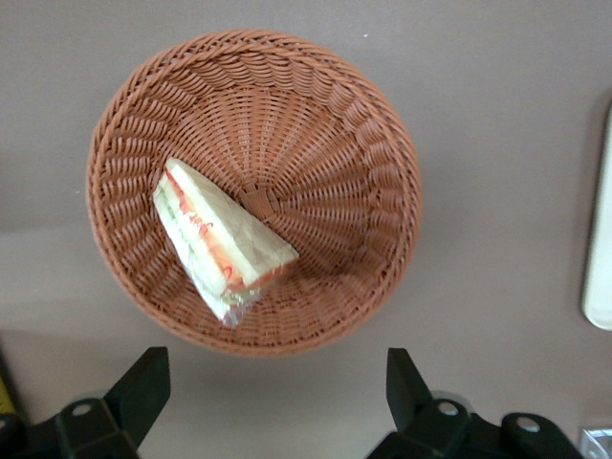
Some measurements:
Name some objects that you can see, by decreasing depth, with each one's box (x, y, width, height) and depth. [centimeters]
1. brown wicker basket: [87, 30, 334, 326], 34.2 cm
2. wrapped sandwich: [153, 159, 145, 167], 27.6 cm

